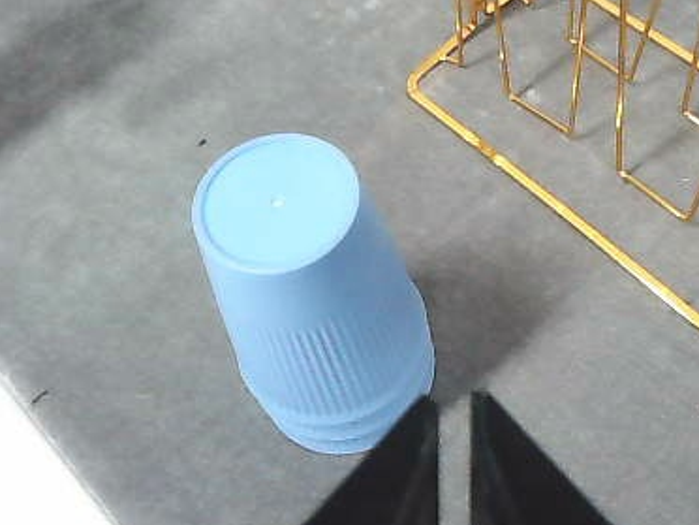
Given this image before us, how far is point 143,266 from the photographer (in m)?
0.458

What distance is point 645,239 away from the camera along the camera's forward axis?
1.359ft

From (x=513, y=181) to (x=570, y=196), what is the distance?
3.1 cm

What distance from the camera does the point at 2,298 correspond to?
46.3 cm

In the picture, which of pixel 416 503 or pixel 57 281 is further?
pixel 57 281

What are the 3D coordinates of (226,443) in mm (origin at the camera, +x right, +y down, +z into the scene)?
(-56, 83, 405)

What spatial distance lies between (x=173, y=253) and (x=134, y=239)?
0.96 inches

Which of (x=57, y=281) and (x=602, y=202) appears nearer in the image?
(x=602, y=202)

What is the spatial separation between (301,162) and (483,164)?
0.188 meters

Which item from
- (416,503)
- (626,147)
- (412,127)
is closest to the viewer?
(416,503)

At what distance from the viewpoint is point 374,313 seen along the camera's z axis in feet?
1.005

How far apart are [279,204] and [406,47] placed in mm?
250

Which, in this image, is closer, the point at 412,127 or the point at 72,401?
the point at 72,401

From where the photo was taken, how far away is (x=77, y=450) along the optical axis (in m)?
0.416

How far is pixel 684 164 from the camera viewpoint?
430 mm

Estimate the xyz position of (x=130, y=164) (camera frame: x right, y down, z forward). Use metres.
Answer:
(-0.121, -0.055, 0.491)

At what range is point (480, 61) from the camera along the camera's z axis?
0.486 meters

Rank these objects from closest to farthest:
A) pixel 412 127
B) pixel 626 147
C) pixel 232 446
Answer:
pixel 232 446 → pixel 626 147 → pixel 412 127

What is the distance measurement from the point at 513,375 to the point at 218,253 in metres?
0.176

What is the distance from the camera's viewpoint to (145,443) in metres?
0.412

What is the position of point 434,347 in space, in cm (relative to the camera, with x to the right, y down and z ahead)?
(4.1, 4.1, 40.8)

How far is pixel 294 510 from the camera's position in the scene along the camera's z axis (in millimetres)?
384

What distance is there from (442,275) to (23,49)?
30.8 cm
